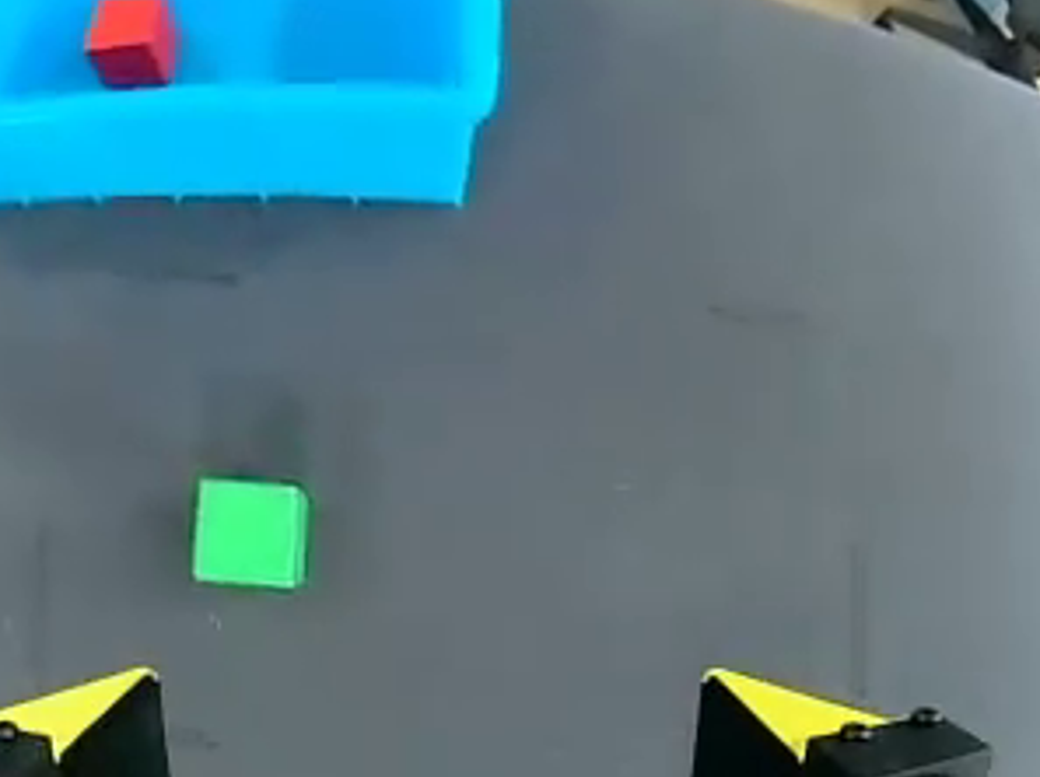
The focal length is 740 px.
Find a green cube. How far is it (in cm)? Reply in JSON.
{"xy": [250, 533], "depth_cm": 20.6}
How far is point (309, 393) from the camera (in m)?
0.24
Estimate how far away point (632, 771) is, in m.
0.23
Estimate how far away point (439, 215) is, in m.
0.26
